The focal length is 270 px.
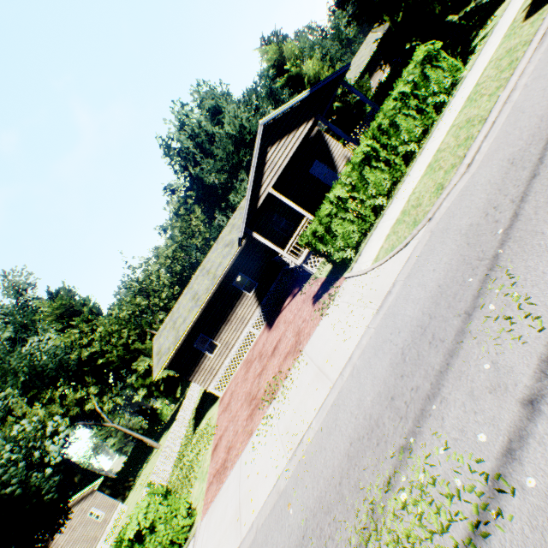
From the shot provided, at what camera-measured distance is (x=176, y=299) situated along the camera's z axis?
2311 inches

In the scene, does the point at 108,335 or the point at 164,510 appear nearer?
the point at 164,510

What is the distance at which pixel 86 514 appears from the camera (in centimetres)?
2941

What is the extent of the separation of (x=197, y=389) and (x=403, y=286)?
33398 millimetres

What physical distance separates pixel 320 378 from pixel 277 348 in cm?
584

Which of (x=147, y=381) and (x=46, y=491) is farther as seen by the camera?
(x=147, y=381)

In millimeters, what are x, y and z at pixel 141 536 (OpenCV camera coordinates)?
(-4515, 8957, 9352)

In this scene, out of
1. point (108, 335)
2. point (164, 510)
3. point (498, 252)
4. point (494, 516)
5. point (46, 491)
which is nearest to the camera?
point (494, 516)

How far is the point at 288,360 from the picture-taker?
10.7m

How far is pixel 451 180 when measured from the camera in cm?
702

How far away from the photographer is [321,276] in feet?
44.1

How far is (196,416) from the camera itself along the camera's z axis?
79.4ft

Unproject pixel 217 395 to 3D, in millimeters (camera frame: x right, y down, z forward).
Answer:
(-3927, 8484, 19188)

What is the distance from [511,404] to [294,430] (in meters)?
5.24

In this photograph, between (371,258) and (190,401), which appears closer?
(371,258)

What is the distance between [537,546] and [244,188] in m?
47.8

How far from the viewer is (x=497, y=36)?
10047 mm

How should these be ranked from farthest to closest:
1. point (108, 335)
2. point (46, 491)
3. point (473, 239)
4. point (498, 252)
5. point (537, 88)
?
1. point (108, 335)
2. point (46, 491)
3. point (537, 88)
4. point (473, 239)
5. point (498, 252)

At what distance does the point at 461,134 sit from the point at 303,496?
10188 mm

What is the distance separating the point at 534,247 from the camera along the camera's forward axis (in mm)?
3945

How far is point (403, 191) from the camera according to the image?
9.59 metres

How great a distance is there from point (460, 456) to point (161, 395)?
138 feet

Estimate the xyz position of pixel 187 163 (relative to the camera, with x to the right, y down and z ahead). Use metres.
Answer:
(-18.07, -23.28, 57.53)
